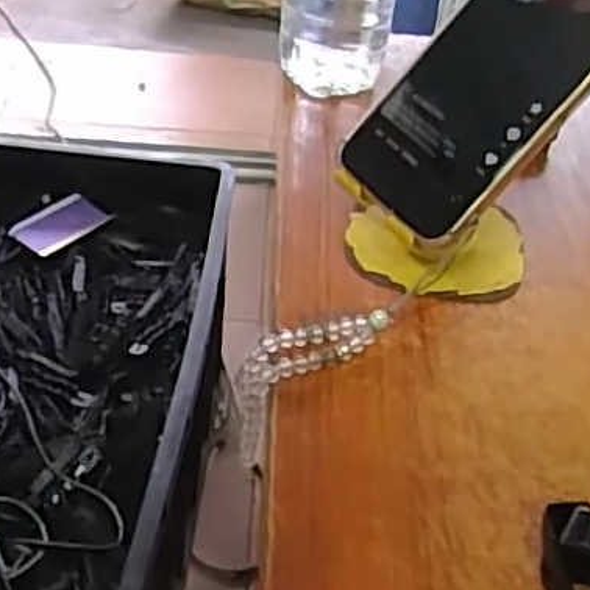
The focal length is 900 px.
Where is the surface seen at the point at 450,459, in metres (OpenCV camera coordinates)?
(0.063, 0.066, 0.367)

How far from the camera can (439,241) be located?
406 mm

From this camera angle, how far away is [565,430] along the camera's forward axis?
385 millimetres

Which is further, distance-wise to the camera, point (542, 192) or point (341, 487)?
point (542, 192)

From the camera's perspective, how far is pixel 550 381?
40.3 cm

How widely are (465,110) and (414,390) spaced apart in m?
0.133

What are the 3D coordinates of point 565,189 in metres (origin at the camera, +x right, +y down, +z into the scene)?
(0.162, -0.063, 0.534)

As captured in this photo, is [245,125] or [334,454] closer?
[334,454]

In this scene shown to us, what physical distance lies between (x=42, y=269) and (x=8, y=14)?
1278 millimetres

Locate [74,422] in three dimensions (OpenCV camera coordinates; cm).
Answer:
(-19.4, 11.1, 80.4)

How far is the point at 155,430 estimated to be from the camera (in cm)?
78.2

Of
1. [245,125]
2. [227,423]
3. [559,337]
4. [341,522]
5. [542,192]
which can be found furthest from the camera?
[245,125]

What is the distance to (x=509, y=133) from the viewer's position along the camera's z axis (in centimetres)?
40.0

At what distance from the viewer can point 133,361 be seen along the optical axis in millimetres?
848

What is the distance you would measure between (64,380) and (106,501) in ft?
0.468

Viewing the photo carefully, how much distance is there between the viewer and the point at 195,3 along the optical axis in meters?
2.033

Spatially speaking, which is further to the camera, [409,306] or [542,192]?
[542,192]

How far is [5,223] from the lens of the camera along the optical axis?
3.359 feet

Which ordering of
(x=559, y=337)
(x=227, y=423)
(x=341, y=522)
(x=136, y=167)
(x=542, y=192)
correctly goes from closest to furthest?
(x=341, y=522) < (x=559, y=337) < (x=542, y=192) < (x=136, y=167) < (x=227, y=423)

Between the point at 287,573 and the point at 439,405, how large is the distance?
10.6 centimetres

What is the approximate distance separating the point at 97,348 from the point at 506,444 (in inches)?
22.00

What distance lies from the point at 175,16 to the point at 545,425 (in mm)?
1822

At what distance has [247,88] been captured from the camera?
1840 millimetres
